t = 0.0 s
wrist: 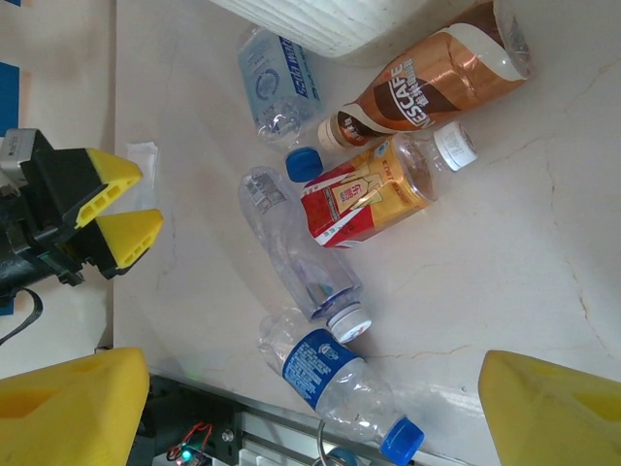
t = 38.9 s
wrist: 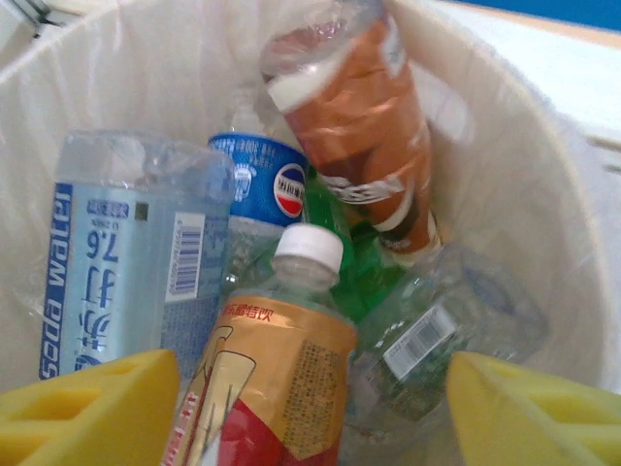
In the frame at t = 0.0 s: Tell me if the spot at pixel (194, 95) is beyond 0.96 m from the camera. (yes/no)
No.

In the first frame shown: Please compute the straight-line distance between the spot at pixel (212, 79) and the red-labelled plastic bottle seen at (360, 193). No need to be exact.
Approx. 0.32 m.

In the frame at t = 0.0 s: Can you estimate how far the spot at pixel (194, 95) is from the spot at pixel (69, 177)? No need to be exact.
Approx. 0.29 m.

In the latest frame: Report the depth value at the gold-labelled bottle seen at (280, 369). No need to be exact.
Approx. 0.13 m.

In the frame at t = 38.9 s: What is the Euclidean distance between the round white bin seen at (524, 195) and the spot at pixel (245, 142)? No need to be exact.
Approx. 0.12 m.

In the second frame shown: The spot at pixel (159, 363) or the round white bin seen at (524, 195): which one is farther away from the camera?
The round white bin seen at (524, 195).

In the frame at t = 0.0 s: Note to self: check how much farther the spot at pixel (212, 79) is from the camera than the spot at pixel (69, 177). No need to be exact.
Approx. 0.23 m.

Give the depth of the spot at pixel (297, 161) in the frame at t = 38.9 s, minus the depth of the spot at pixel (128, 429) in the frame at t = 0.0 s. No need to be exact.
0.11 m.

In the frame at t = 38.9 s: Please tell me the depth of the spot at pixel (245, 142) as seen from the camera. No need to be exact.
Approx. 0.18 m.

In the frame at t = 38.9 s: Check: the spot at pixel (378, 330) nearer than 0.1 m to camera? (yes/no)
No.

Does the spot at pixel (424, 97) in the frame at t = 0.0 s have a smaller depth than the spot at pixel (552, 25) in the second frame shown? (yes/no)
Yes.

